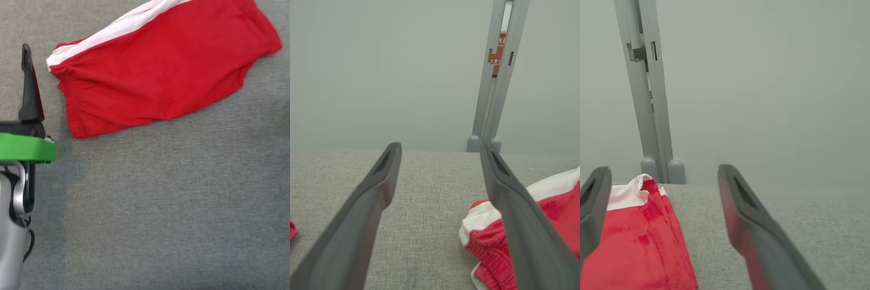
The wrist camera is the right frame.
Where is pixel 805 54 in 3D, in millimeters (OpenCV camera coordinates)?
(132, -153, 508)

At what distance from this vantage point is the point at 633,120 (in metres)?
0.587

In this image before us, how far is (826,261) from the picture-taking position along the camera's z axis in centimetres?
22.3

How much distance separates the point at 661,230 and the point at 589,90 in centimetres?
46.4

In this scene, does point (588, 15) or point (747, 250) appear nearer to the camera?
point (747, 250)

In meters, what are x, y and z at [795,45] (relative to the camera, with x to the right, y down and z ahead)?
(0.116, -0.169, 0.502)

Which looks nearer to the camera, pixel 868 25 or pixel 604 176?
pixel 604 176

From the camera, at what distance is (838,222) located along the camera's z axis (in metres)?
0.268

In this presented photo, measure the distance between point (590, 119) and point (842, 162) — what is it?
544 mm

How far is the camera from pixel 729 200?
0.316 feet

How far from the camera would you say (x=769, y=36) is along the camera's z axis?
49.5 centimetres

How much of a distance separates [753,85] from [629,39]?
257 mm

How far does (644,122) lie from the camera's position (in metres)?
0.588

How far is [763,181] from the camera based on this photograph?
62.8cm

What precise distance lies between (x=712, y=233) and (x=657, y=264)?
0.071m

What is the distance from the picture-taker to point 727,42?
50.0 centimetres

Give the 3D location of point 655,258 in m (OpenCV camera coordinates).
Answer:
(-0.050, 0.083, 0.189)

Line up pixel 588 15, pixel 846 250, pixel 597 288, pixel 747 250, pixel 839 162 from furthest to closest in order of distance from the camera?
pixel 839 162
pixel 588 15
pixel 846 250
pixel 597 288
pixel 747 250

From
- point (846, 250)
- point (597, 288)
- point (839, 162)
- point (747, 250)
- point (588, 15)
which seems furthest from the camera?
point (839, 162)

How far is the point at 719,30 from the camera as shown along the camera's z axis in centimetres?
49.1

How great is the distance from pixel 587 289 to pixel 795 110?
0.479 m

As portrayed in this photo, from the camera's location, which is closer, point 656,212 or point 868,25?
point 656,212

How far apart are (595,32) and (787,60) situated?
0.371 metres
